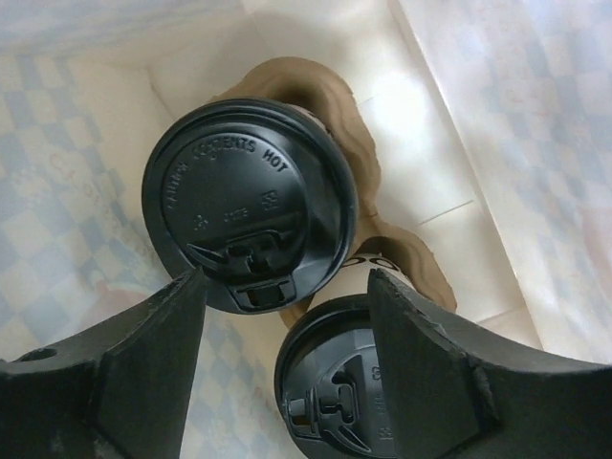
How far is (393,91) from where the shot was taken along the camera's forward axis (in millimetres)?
280

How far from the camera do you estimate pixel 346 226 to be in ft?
0.52

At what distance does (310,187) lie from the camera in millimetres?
150

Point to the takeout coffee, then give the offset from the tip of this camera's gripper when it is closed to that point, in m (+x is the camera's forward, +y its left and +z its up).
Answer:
(246,206), offset (0.004, 0.015, 0.026)

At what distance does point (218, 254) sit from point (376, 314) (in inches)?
2.54

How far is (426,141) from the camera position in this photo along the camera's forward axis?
0.29m

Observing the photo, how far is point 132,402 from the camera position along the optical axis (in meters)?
0.08

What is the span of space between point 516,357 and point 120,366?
7.1 cm

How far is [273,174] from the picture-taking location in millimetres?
147

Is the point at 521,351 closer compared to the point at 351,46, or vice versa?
the point at 521,351

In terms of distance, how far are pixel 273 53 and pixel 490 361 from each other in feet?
0.81

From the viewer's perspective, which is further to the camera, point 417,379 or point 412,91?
point 412,91

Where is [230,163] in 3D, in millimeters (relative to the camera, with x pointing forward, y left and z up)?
(148, 27, 24)

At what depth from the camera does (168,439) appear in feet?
0.34

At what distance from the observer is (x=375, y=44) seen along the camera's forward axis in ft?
0.89

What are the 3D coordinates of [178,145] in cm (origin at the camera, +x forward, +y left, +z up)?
(14.7, 4.6, 3.0)

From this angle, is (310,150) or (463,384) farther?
(310,150)

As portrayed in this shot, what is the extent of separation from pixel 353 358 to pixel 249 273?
56 millimetres
